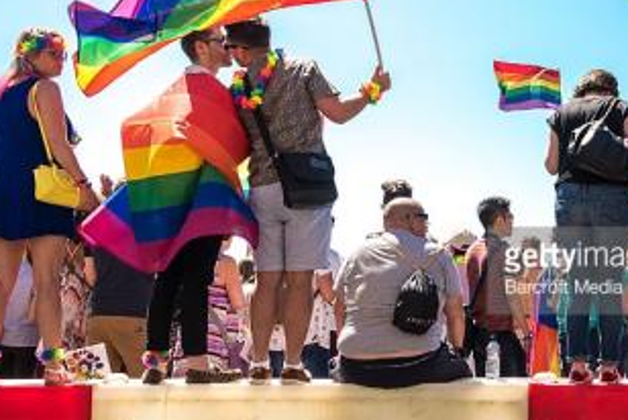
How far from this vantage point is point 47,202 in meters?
5.25

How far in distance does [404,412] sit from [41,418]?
5.10ft

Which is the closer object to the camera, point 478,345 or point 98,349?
point 98,349

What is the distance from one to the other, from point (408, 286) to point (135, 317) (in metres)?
2.46

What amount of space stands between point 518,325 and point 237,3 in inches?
161

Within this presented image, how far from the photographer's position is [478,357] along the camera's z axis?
929cm

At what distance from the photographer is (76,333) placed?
8.29 meters

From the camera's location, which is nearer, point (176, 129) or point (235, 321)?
point (176, 129)

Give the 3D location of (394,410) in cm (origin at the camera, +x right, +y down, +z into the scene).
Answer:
(35, 87, 496)

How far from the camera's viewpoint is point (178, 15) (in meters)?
5.65

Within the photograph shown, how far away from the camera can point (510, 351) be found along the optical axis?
29.3 feet

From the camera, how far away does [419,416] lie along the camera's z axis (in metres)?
4.96

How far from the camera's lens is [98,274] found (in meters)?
7.10

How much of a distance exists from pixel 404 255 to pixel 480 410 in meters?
0.82

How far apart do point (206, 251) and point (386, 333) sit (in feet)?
3.03

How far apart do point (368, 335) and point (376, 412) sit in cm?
36

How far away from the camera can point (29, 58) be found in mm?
5361

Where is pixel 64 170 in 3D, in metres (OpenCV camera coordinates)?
(-1.16, -0.19, 5.27)

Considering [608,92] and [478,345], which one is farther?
[478,345]

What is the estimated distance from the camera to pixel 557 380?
5166mm

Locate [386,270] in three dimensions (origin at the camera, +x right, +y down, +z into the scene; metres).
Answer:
(0.34, 0.28, 5.29)
